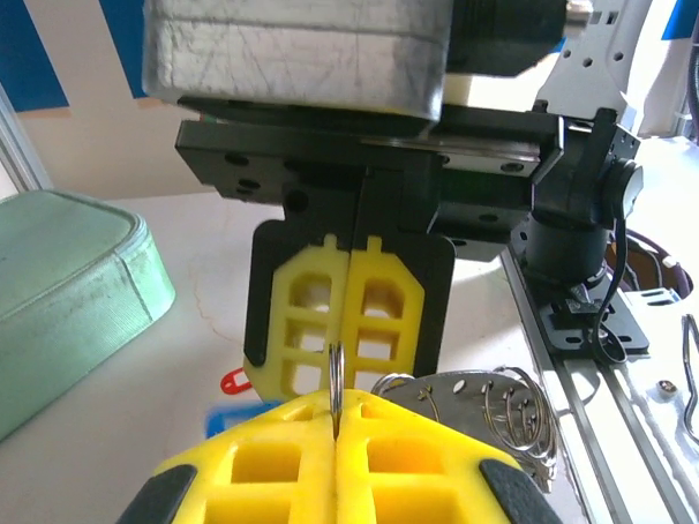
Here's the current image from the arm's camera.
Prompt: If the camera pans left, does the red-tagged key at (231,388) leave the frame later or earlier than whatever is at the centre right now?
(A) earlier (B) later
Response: B

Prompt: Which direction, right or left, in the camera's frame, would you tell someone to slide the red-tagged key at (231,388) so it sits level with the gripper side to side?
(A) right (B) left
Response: A

